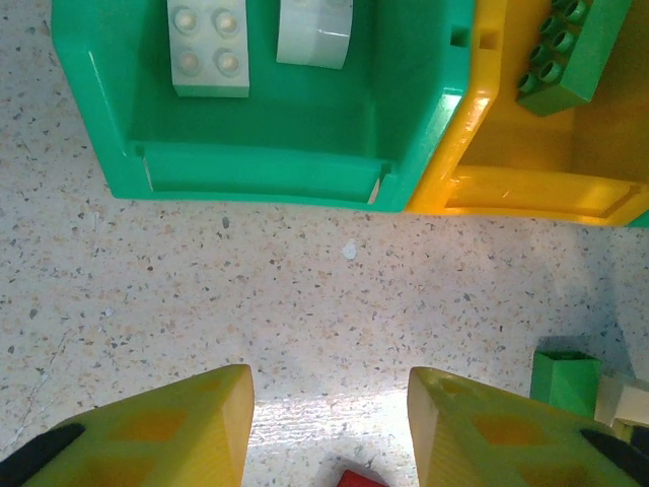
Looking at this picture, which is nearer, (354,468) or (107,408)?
(107,408)

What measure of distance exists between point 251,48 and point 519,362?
22.4 cm

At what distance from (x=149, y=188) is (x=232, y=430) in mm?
107

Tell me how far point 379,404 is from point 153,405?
0.549 feet

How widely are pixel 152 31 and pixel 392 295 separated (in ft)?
0.54

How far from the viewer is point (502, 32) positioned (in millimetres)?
126

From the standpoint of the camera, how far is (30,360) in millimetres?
179

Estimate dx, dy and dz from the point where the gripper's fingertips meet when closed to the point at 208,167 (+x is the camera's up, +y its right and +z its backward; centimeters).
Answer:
(6.3, -4.6, -5.9)

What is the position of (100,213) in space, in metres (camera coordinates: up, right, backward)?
(0.013, -0.103, -0.180)

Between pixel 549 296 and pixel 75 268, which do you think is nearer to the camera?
pixel 75 268

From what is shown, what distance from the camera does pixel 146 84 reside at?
0.15 meters

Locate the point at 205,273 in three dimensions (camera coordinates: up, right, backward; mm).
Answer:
(-15, -58, -191)

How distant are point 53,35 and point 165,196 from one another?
0.214 ft

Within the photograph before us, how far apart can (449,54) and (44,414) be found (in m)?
0.23

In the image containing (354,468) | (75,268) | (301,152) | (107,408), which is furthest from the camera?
(354,468)

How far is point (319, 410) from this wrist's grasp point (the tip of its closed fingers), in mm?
127

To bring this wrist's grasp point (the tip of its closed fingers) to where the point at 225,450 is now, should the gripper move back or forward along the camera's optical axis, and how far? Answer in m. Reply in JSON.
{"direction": "back", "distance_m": 0.022}

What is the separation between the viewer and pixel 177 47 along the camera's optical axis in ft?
0.53

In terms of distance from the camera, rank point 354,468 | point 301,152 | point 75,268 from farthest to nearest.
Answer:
point 354,468, point 75,268, point 301,152

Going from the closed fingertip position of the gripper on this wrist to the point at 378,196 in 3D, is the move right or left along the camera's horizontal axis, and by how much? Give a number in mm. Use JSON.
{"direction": "right", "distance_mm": 22}

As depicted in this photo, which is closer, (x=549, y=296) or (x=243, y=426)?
(x=243, y=426)

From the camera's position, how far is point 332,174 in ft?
0.52

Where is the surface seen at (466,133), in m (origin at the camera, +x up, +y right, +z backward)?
(0.039, 0.051, -0.140)

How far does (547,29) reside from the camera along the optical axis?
0.20 m

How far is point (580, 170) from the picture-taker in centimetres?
21.2

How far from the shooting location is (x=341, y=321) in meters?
0.21

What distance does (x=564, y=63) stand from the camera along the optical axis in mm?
183
